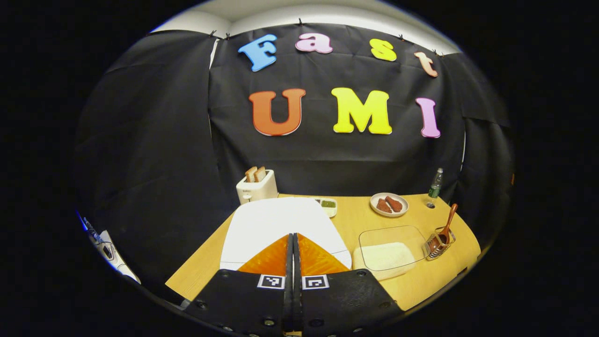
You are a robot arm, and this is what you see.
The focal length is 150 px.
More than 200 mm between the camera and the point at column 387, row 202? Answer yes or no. yes
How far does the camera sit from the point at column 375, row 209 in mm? 537 mm
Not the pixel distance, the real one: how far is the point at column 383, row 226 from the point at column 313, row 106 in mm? 676 mm
